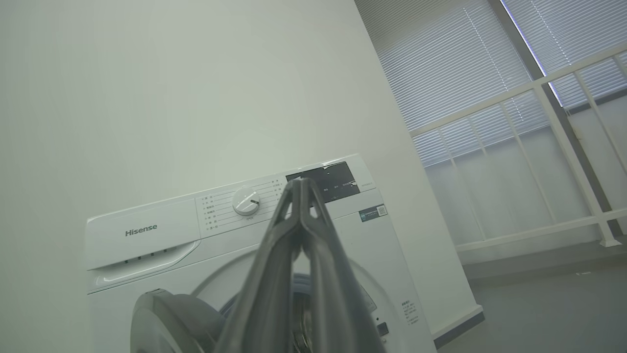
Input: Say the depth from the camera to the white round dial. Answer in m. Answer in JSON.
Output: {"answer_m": 0.490}
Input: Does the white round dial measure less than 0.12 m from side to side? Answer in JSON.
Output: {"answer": true}
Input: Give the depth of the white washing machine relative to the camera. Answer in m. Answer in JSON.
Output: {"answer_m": 0.444}
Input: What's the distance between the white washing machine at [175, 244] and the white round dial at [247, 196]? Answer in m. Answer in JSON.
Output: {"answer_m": 0.157}
